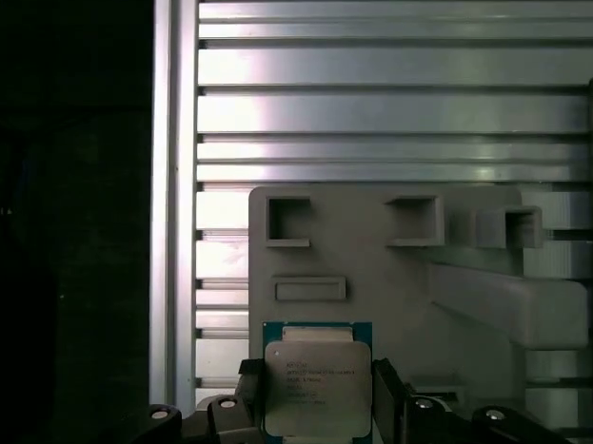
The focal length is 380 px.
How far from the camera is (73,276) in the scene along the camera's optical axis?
3.741ft

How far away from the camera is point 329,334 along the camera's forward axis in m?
0.156

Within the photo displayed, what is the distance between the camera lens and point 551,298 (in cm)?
15.9

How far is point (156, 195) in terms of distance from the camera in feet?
1.012

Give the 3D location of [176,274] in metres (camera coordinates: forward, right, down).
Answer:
(0.309, -0.099, 0.043)

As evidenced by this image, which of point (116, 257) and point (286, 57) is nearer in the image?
point (286, 57)

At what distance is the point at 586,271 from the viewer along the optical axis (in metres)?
0.304

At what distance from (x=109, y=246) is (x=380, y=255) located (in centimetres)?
105.7

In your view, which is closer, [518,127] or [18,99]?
[518,127]

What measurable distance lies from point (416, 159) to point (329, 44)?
0.120 metres

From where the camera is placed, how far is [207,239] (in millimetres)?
311

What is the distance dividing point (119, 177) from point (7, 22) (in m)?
0.614

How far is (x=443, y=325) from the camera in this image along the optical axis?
0.297 m

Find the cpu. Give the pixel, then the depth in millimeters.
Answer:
[317,385], 149 millimeters

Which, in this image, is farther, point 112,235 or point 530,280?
point 112,235

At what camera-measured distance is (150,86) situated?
3.780 ft

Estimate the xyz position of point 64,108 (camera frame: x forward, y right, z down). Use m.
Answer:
(1.150, -0.716, -0.349)

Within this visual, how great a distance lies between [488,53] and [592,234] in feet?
0.562
